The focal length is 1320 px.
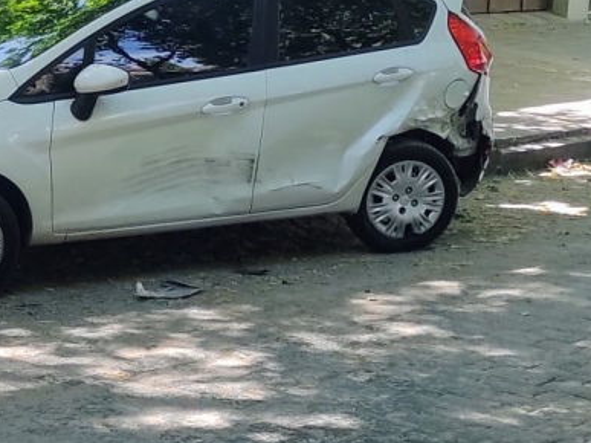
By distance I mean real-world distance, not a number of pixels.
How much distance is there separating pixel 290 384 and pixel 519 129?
19.1 feet

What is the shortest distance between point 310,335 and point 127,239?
1.94m

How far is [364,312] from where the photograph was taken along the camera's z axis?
21.2 feet

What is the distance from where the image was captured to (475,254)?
25.3 feet

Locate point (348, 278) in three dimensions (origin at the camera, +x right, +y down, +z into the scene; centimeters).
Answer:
(28, 30, 711)

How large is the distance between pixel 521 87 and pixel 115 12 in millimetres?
7125

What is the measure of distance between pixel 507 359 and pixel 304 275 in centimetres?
160

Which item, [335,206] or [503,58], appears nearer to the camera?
[335,206]

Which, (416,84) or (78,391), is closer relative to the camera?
(78,391)

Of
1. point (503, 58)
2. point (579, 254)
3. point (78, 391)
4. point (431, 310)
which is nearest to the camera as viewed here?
point (78, 391)

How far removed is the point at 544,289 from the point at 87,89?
8.38 ft

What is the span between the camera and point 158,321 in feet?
20.5

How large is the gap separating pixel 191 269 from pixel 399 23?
1792mm

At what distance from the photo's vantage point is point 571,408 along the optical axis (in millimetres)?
5309

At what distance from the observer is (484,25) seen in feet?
55.9

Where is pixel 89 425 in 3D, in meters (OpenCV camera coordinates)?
(-0.76, 0.76, 4.88)

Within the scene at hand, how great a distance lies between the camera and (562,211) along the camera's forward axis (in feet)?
29.4

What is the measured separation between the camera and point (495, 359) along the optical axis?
5831 mm

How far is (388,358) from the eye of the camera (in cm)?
579

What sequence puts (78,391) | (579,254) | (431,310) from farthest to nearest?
(579,254)
(431,310)
(78,391)

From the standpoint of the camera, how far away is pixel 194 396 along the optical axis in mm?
5228

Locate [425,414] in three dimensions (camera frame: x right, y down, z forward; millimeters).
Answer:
(484, 730, 5157)
